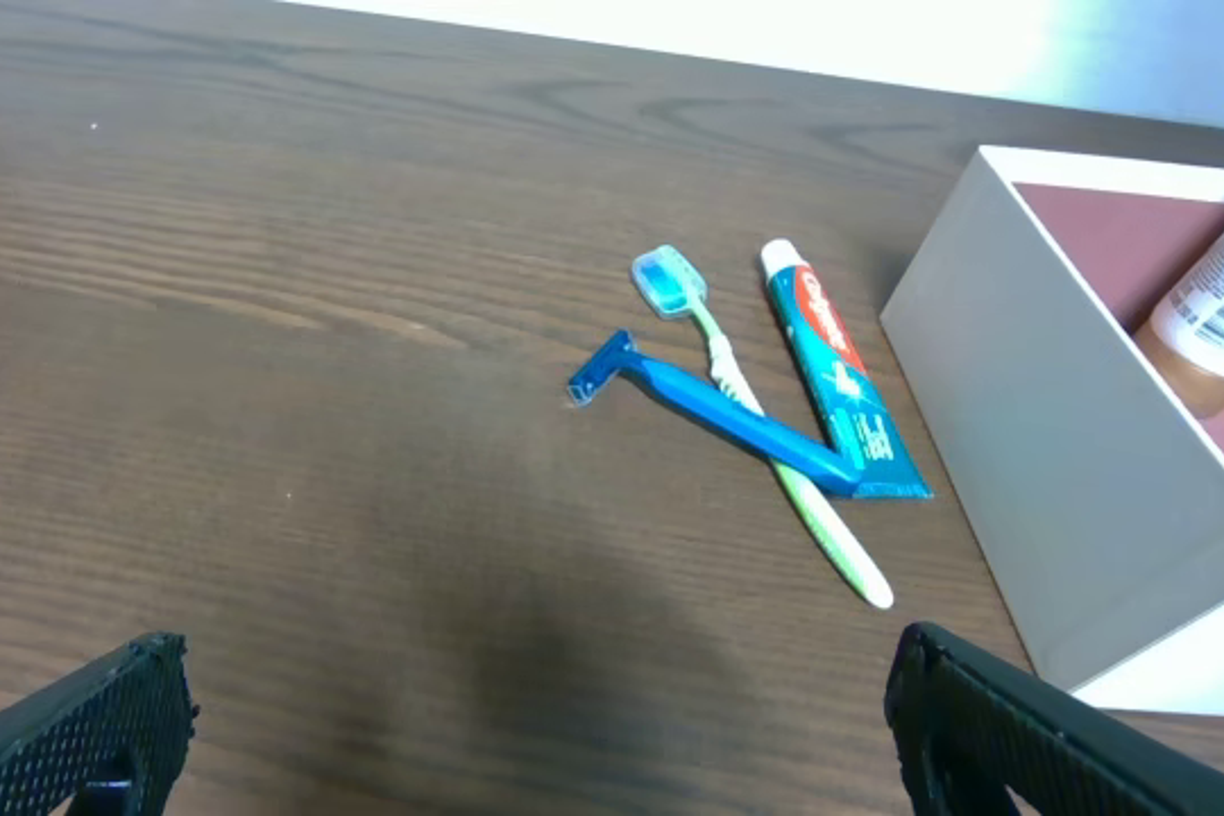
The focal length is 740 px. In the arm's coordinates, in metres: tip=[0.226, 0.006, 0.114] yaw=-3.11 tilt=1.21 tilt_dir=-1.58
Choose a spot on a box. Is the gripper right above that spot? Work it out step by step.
Box: pixel (1095, 477)
Where the gripper would land: below the picture
Offset right in the picture ≈ 0.181 m
Offset up in the picture ≈ 0.097 m
Picture right, in the arm's axes = (cos(yaw), sin(yaw)) = (cos(-3.11), sin(-3.11)) = (-1.000, -0.032)
Picture up, in the arm's axes = (-sin(yaw), cos(yaw)) = (0.032, -1.000)
Move = offset right × picture right + offset up × picture up = 0.181 × (-1.000, -0.032) + 0.097 × (0.032, -1.000) = (-0.178, -0.103) m
New position = tip + move = (0.226, 0.006) + (-0.178, -0.103) = (0.048, -0.097) m
Distance to move = √((-0.178)² + (-0.103)²) = 0.206 m
Lined up (within 0.02 m)? 0.206 ≥ 0.02, so no
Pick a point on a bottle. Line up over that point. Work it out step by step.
Bottle: pixel (1191, 332)
Where the gripper would land: below the picture
Offset right in the picture ≈ 0.291 m
Offset up in the picture ≈ 0.197 m
Picture right, in the arm's axes = (cos(yaw), sin(yaw)) = (cos(-3.11), sin(-3.11)) = (-1.000, -0.032)
Picture up, in the arm's axes = (-sin(yaw), cos(yaw)) = (0.032, -1.000)
Move = offset right × picture right + offset up × picture up = 0.291 × (-1.000, -0.032) + 0.197 × (0.032, -1.000) = (-0.285, -0.206) m
New position = tip + move = (0.226, 0.006) + (-0.285, -0.206) = (-0.059, -0.200) m
Distance to move = √((-0.285)² + (-0.206)²) = 0.352 m
Already lined up (within 0.02 m)? 0.352 ≥ 0.02, so no
